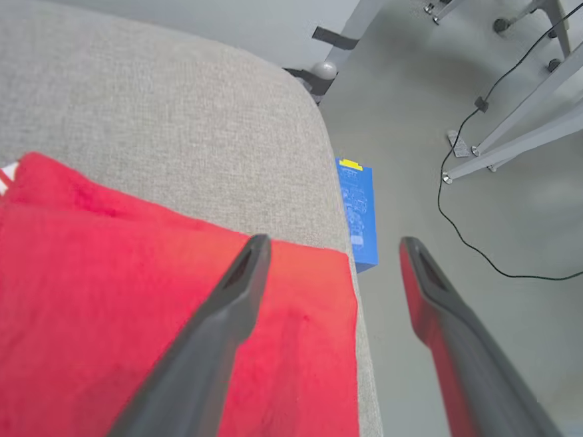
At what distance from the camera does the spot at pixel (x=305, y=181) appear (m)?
About 0.293 m
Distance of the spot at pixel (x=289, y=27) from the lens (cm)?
About 45.2 cm
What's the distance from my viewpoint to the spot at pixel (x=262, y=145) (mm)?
About 290 mm
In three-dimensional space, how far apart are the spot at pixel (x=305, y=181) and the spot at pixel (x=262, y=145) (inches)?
About 1.9 in
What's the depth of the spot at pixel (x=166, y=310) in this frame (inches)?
About 7.1 in
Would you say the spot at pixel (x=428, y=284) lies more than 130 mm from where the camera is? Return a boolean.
False
